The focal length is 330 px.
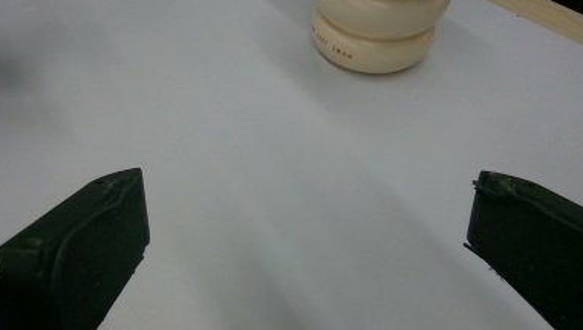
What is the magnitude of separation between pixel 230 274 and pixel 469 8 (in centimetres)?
33.9

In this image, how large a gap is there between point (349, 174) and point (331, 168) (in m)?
0.01

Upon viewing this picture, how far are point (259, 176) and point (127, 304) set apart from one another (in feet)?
0.34

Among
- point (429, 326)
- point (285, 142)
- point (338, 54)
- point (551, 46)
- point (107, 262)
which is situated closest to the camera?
point (107, 262)

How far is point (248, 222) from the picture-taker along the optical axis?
200 millimetres

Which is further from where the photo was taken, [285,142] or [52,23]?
[52,23]

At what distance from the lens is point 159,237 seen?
7.58 inches

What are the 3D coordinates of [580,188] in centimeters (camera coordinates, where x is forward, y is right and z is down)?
(21.9, 18.5, 1.5)

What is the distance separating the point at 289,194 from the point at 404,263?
7.7cm

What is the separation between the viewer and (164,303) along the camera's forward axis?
0.567ft

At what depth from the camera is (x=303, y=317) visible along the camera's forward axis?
17.2cm

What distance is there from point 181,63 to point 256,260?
185 mm

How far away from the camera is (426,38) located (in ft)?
0.85

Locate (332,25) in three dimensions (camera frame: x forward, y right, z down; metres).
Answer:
(0.251, 0.031, -0.106)

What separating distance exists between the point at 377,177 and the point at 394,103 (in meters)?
0.07

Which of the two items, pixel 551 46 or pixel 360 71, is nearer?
pixel 360 71

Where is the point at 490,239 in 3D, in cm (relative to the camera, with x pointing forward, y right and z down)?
(8.5, 5.0, 1.9)

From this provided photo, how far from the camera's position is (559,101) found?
0.26 meters

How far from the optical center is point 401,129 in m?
0.24

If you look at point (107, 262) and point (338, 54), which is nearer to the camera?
point (107, 262)

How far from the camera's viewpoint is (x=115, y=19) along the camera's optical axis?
314mm

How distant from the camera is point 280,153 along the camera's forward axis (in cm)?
22.9

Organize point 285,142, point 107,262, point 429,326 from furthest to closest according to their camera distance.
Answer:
1. point 285,142
2. point 429,326
3. point 107,262
